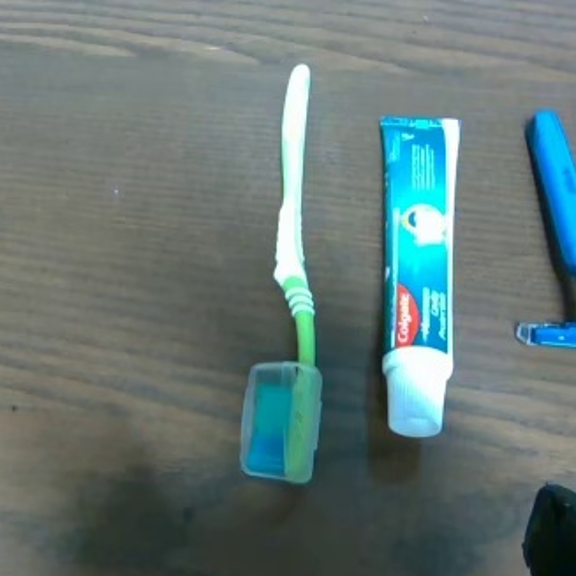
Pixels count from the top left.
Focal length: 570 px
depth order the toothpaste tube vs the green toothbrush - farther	The toothpaste tube.
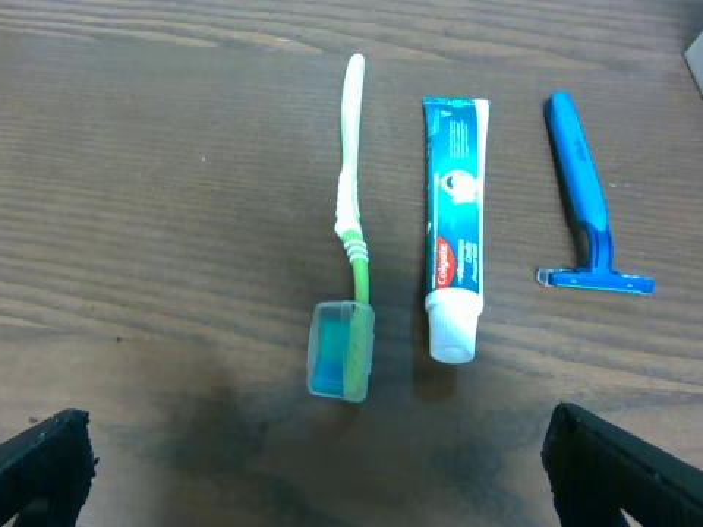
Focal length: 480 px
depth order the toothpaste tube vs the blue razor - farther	The toothpaste tube.
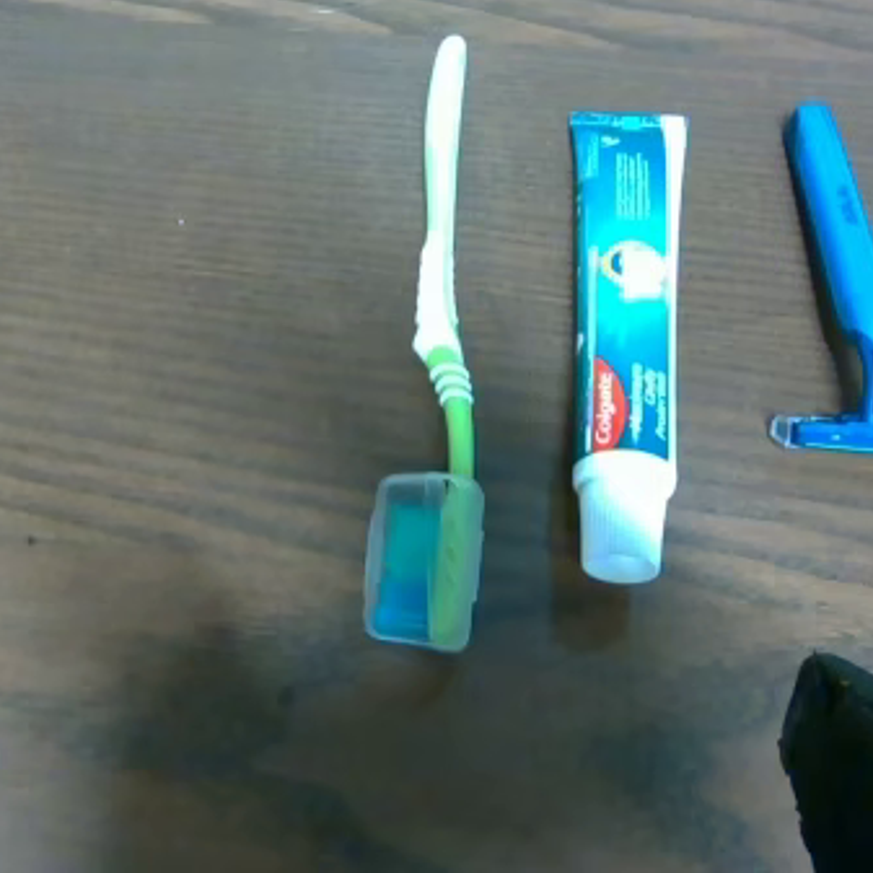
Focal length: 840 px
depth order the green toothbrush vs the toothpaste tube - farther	The toothpaste tube.
